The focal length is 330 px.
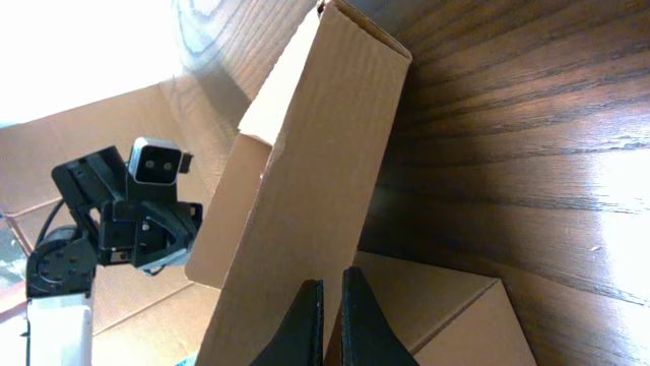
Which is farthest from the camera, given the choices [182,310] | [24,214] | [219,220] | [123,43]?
[182,310]

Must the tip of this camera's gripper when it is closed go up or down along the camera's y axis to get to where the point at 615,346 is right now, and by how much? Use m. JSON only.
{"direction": "down", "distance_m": 0.018}

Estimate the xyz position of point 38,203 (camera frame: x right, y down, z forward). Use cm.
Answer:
(-76.1, 6.0, 87.4)

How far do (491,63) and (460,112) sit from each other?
2.1 centimetres

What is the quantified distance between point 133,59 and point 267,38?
64.5cm

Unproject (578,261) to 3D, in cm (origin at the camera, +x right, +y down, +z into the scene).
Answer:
(8.1, 2.6, 10.4)

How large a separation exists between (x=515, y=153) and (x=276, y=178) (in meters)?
0.077

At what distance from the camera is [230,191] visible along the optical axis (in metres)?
0.276

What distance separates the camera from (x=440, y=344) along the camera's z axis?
0.379 feet

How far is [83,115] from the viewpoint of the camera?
895 mm

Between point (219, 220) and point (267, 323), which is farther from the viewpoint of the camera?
point (219, 220)

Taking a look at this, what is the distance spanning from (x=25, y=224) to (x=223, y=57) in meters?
0.909

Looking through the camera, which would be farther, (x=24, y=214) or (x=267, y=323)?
(x=24, y=214)

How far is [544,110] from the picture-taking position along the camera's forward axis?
93 millimetres

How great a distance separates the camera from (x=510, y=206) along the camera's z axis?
11.7cm

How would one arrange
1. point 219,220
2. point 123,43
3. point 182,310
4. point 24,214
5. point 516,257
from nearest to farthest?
point 516,257
point 219,220
point 123,43
point 24,214
point 182,310

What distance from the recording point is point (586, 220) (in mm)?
96

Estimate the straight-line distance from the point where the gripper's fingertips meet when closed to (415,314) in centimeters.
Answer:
5.5

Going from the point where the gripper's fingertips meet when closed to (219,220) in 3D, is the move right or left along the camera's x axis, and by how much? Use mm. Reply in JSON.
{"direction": "left", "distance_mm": 84}

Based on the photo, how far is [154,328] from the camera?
1.009m

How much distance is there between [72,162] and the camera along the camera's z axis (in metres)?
0.357

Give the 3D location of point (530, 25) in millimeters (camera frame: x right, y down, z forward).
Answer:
(56, -42, 87)

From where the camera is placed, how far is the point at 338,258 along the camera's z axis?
3.97 inches

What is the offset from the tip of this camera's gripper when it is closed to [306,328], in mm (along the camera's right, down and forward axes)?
(-3, -7, -32)

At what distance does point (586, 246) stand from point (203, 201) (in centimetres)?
102.1
